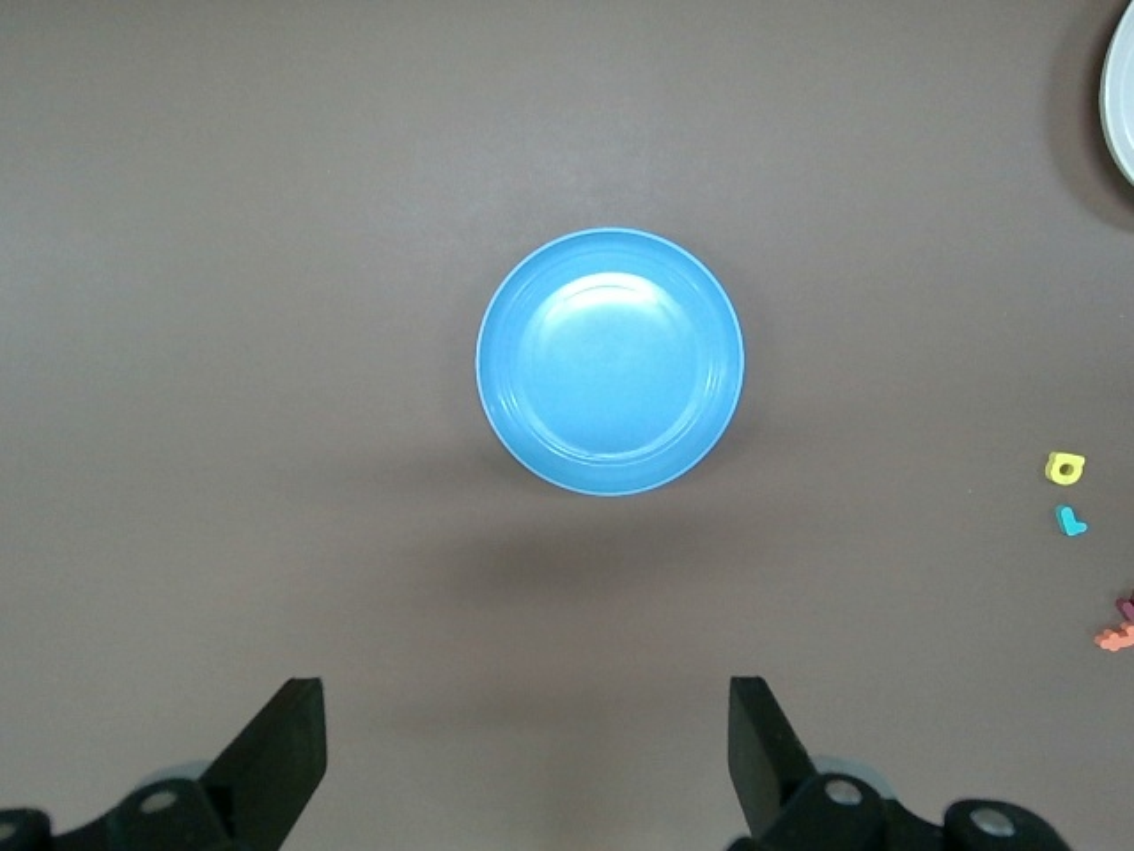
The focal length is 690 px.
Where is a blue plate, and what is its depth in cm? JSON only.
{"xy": [608, 346], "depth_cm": 52.4}
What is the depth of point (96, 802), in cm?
59.8
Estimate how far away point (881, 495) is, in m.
0.549
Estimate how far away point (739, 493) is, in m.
0.549
